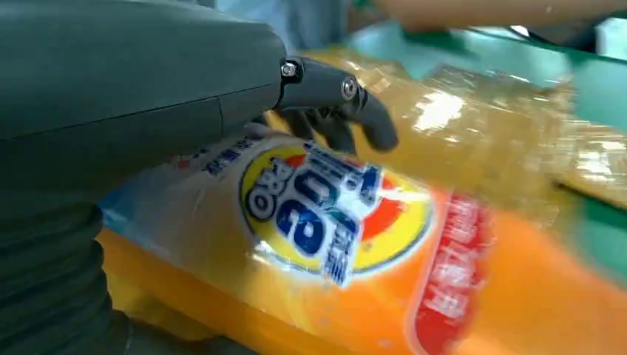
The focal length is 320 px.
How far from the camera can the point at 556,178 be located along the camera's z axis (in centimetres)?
23.5

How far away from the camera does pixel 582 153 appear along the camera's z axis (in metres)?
0.26

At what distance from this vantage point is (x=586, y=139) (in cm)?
28.0

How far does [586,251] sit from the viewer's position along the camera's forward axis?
187mm

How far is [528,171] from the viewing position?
0.24 metres

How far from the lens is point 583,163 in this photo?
24.9 cm

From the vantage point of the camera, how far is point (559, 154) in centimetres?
26.0
